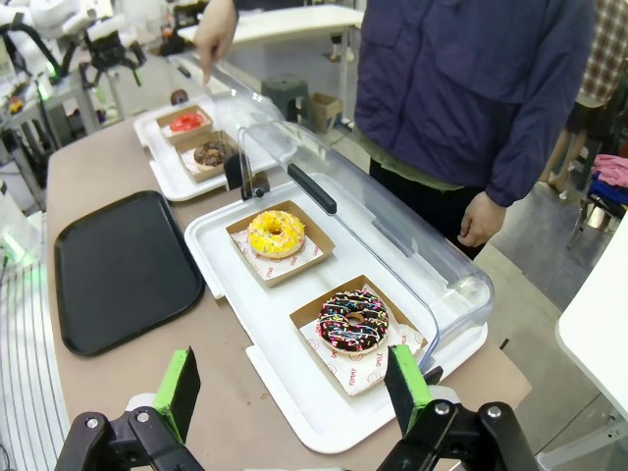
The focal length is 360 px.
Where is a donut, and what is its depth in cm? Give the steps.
Pixel: (276, 233)
Edge pixels: (247, 235), (304, 235)
Size in pixels = 304 - 247 = 57 px
Actual size ≈ 9.3 cm
Distance from the camera = focal length × actual size / size in pixels = 360 × 9.3 / 57 = 58.7 cm
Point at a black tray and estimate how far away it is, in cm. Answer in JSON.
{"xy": [128, 274], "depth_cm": 56.4}
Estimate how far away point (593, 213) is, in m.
1.866
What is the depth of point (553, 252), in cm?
165.6
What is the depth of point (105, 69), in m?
0.593
